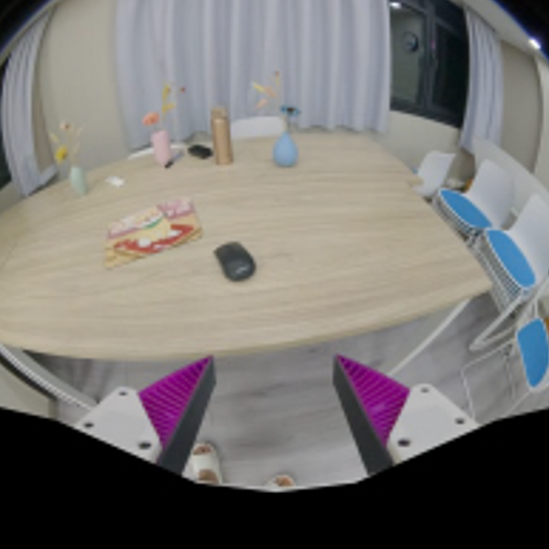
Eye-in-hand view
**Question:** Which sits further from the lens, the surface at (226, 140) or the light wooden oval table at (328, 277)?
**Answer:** surface at (226, 140)

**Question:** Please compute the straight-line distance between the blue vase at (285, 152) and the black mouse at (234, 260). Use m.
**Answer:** 0.485

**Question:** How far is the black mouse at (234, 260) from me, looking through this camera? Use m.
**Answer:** 0.460

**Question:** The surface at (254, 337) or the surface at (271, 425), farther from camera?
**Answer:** surface at (271, 425)

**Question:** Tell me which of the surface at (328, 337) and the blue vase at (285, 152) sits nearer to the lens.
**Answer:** surface at (328, 337)

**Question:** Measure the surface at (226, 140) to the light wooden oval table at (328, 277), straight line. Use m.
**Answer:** 0.611

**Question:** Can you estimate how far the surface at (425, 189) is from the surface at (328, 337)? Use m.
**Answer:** 1.527

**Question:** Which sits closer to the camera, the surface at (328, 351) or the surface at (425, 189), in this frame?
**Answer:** surface at (328, 351)

